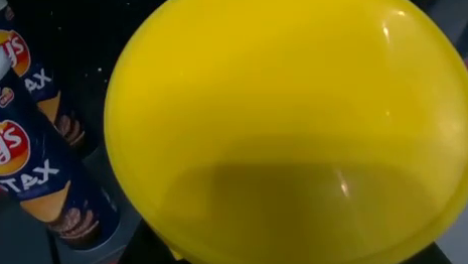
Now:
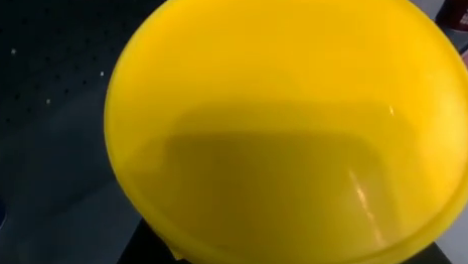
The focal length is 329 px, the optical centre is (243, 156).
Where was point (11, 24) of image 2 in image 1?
[118, 12]
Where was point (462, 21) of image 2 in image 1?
out of view
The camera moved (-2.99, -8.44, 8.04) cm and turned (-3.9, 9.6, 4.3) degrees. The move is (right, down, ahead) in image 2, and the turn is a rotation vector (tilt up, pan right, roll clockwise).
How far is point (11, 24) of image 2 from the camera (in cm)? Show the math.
Same point in image 1: (118, 12)
Lens distortion: small
Without the rotation = (118, 12) rotated by (3.9, -9.6, -4.3) degrees = (31, -17)
Disparity in y = -17 - 24 = -41 px
Pixels from centre = -17 - 156 = -173 px
Depth = (focal length * move down - pixels from centre * move ahead) / disparity = (329 * (-8.44) - (-173) * 8.04) / (-41) = (-2776.76 - (-1390.92)) / (-41) = -1385.84 / (-41) = 33.8 cm
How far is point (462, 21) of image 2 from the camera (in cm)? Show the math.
Same point in image 1: out of view, so can't triangulate
Depth by eye ≈ 46.5 cm
